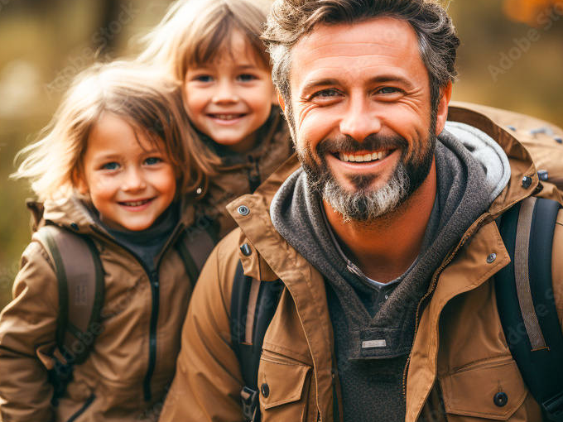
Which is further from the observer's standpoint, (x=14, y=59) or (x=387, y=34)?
(x=14, y=59)

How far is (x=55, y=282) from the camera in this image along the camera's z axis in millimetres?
2899

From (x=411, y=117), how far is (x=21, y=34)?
13164 mm

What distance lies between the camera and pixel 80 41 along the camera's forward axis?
1310cm

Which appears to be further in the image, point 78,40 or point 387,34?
point 78,40

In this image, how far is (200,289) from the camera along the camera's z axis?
275cm

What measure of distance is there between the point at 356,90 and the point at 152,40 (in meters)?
1.99

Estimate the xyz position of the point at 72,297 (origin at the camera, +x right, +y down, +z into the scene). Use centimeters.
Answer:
(-102, 42, 292)

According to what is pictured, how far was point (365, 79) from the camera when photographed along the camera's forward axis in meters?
2.30

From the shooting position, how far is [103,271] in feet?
9.74

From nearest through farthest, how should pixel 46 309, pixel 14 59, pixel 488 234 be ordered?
1. pixel 488 234
2. pixel 46 309
3. pixel 14 59

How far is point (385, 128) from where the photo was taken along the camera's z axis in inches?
91.9

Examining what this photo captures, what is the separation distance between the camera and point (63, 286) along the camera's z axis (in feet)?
9.50

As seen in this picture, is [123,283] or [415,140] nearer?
[415,140]

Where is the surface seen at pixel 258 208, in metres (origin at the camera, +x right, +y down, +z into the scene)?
(-0.10, -0.01, 2.57)

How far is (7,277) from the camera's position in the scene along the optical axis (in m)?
5.42

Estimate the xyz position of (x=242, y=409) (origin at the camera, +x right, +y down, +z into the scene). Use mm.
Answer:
(-173, 884, 2653)

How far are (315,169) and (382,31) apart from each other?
62 centimetres

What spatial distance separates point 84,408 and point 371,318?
1564 millimetres

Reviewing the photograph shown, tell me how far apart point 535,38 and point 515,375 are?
45.0 ft

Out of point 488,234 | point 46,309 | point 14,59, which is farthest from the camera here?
point 14,59

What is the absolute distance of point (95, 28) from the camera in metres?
10.4

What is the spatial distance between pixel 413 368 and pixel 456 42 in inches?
56.1
